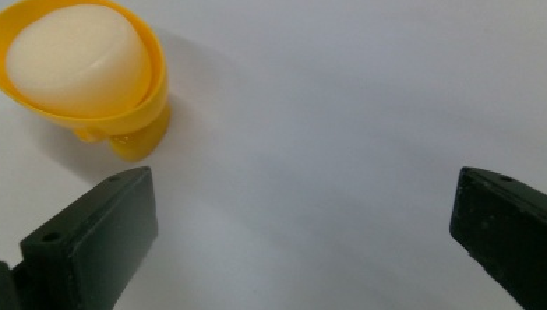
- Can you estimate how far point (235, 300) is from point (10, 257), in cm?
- Close to 13.0 centimetres.
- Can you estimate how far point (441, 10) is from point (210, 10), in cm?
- Close to 18.3 centimetres.
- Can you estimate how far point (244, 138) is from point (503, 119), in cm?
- Close to 16.1 centimetres.
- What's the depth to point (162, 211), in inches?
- Maybe 6.9 inches.
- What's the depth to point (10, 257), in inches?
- I'd estimate 6.7 inches.
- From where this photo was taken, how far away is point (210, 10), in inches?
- The camera is 9.9 inches from point (210, 10).
